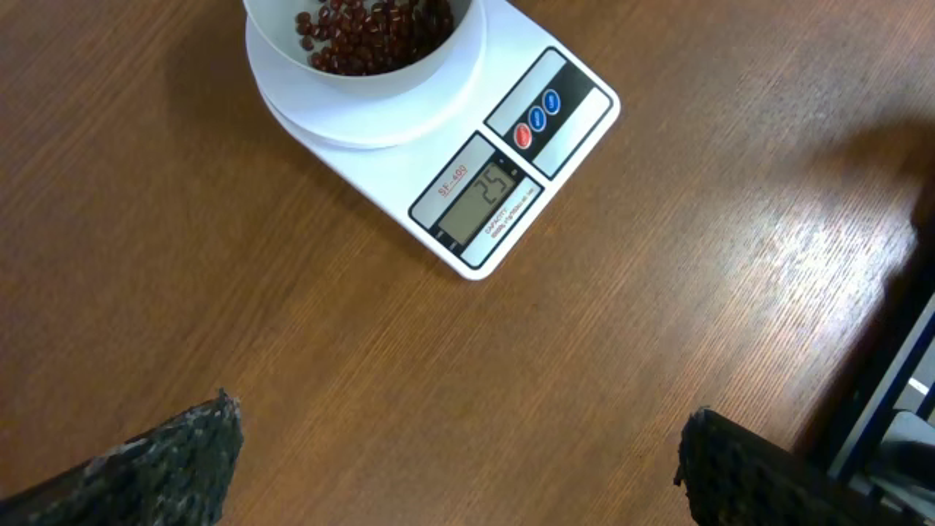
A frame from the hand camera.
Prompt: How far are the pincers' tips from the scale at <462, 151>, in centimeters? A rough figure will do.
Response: ~22 cm

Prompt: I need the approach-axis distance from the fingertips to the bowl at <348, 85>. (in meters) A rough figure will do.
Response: ~0.19 m

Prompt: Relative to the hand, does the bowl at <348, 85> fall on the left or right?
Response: left

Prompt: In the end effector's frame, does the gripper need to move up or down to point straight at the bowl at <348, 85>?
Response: up

